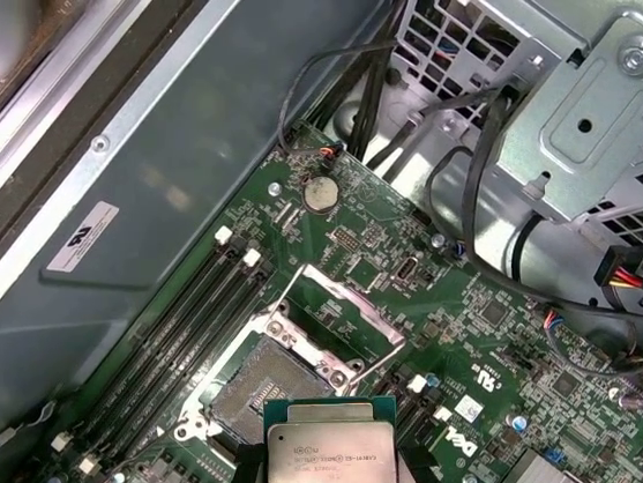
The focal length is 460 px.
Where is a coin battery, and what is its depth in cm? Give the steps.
Position in the image: (320, 193)
Opposite edges: (321, 176), (321, 210)
Size in pixels = 210 - 176 = 34 px
Actual size: about 2.0 cm
Distance = focal length * actual size / size in pixels = 460 * 2.0 / 34 = 27.1 cm
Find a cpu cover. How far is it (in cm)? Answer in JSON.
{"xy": [353, 303], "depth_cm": 26.8}
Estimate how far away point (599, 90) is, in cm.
18.8
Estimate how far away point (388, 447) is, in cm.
14.9
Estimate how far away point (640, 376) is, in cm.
25.9
